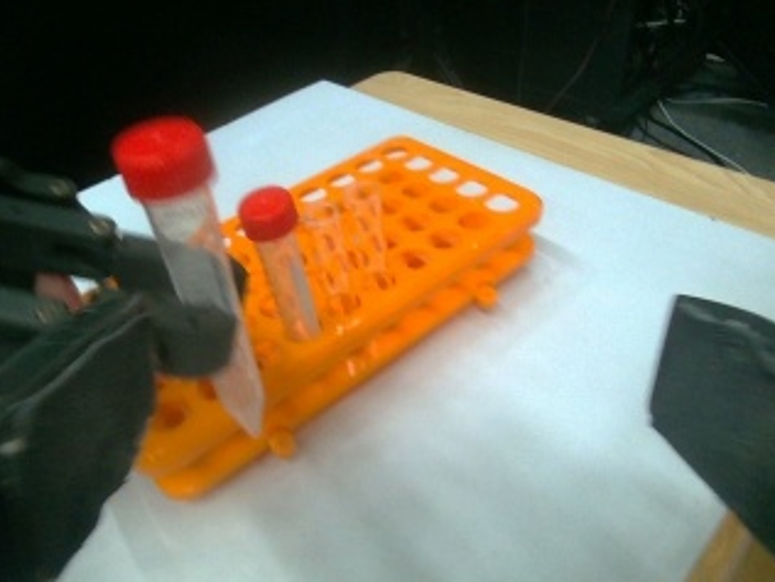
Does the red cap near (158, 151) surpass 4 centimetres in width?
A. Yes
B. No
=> B
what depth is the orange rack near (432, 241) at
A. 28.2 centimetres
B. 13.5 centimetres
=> A
